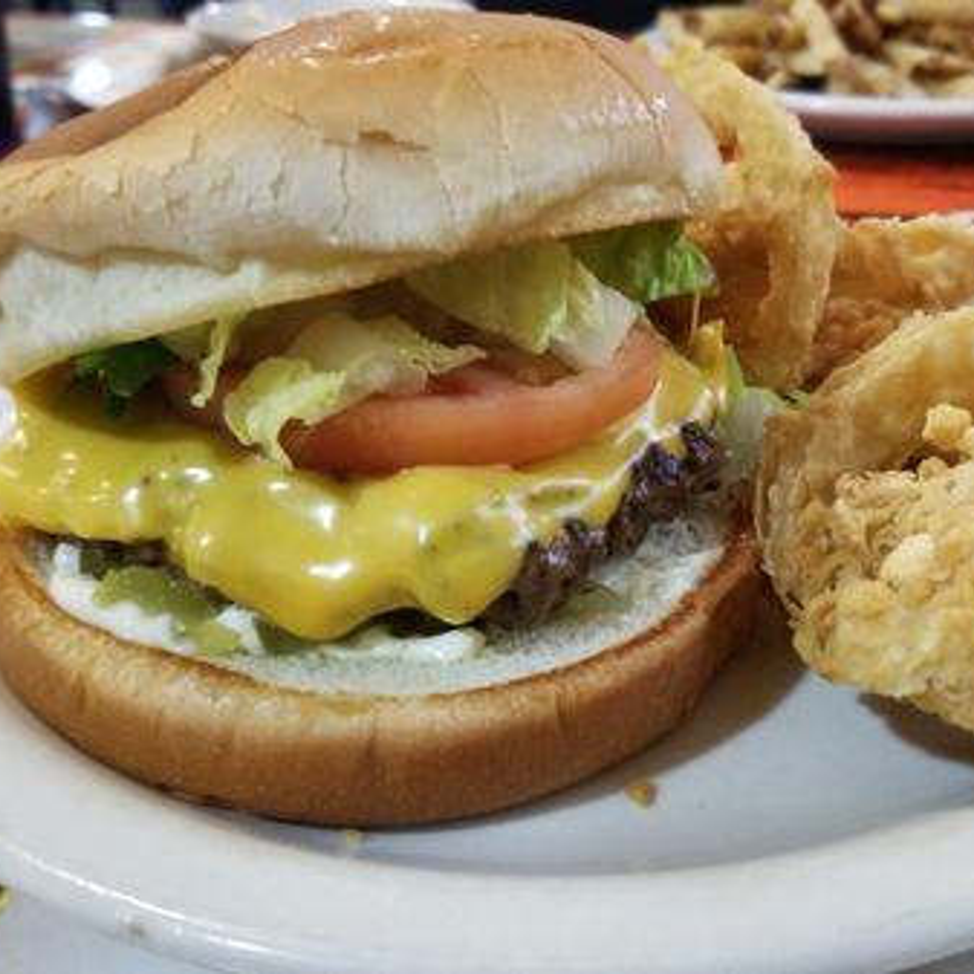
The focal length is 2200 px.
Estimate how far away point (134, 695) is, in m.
0.334
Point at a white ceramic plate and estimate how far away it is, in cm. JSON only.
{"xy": [966, 108], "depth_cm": 68.0}
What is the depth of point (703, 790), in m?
0.347
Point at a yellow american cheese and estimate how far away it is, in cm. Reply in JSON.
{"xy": [310, 515], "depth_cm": 34.0}
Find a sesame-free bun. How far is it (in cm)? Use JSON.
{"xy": [342, 726], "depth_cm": 32.9}
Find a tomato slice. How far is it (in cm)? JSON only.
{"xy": [458, 417], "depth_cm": 34.7}
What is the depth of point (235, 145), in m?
0.324
